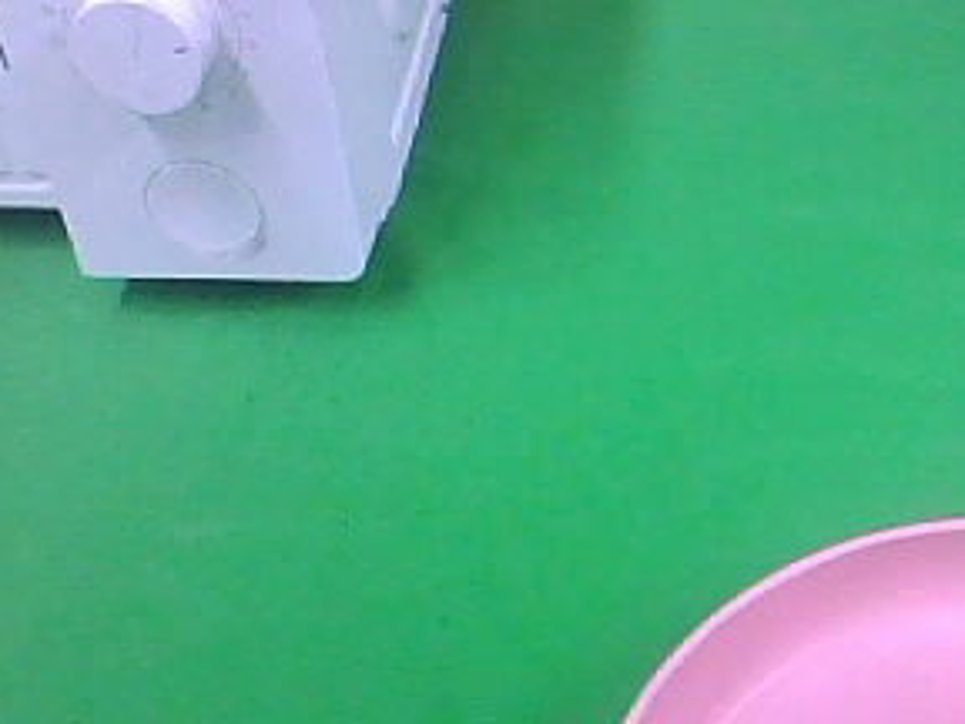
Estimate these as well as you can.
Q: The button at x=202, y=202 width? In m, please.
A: 0.035 metres
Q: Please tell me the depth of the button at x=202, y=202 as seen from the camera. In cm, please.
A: 50.8 centimetres
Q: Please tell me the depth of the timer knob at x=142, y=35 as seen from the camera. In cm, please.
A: 44.8 centimetres
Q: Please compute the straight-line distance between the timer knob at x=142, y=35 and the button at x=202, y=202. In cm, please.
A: 6.9 centimetres
